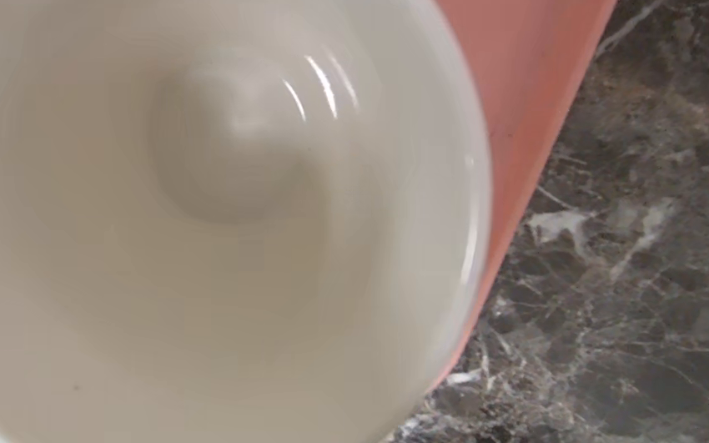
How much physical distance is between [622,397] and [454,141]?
166 mm

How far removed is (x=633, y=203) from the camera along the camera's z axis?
194mm

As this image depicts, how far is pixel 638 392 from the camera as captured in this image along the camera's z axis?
20.9 centimetres

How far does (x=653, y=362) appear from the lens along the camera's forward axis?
207mm

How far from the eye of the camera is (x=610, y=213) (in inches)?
7.62

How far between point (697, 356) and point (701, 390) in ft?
0.037

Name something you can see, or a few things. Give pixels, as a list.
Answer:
- pink cup (173, 179)

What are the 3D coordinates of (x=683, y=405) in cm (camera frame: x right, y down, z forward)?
(10.3, 5.6, 21.2)

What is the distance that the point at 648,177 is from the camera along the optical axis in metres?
0.193

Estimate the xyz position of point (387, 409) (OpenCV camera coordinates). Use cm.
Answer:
(0.3, 2.4, 8.0)

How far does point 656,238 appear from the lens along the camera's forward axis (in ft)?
0.648

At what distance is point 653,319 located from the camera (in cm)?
20.4

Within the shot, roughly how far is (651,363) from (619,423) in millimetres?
22

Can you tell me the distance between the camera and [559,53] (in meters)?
0.173
